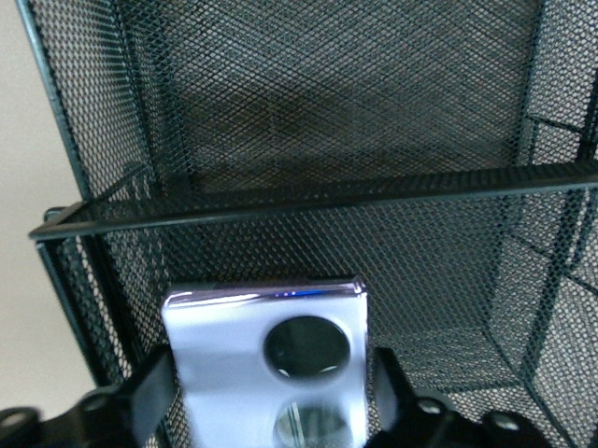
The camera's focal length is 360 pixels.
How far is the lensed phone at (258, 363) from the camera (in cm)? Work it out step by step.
Real span ≈ 7.2 cm
Endpoints: (175, 363), (366, 363)
Span in pixels = 366 - 175 = 191 px
Depth = focal length * real span / span in pixels = 360 * 7.2 / 191 = 13.6 cm
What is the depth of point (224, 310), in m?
0.13
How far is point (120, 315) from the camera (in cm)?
14.5
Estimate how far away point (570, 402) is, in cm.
22.5
